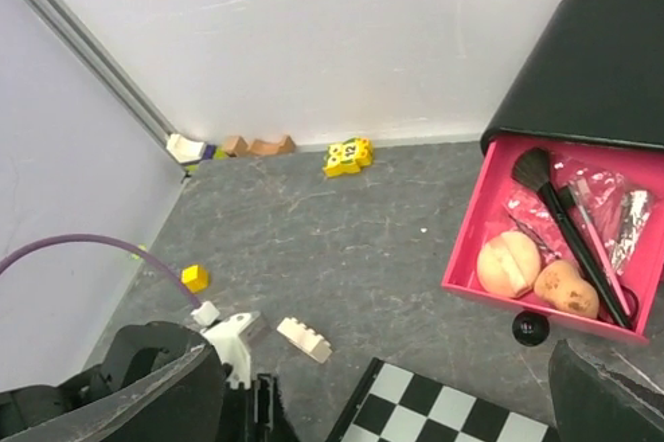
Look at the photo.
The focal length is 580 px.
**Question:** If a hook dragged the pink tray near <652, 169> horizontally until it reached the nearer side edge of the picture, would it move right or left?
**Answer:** right

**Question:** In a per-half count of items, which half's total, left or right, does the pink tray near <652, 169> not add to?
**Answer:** left

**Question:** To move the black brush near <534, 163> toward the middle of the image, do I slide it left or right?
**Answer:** left

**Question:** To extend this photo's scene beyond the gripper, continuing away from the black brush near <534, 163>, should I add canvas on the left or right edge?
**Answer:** left

